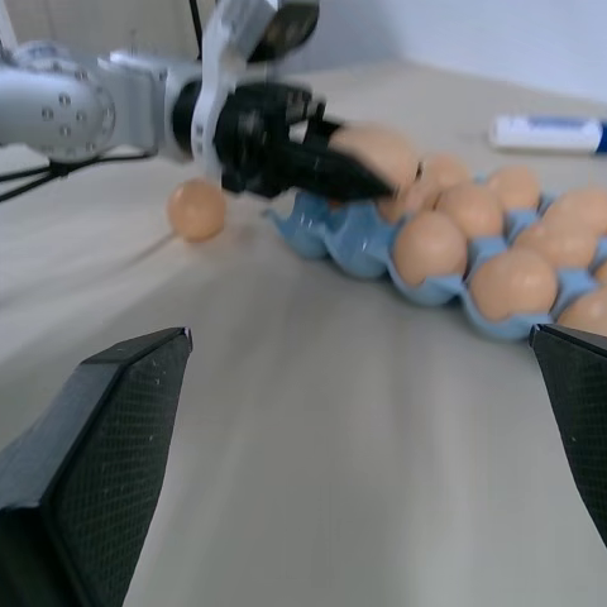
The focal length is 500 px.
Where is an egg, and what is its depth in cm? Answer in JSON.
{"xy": [515, 283], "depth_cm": 24.5}
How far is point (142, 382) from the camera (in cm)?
7.9
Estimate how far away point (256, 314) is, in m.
0.29
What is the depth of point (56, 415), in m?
0.07
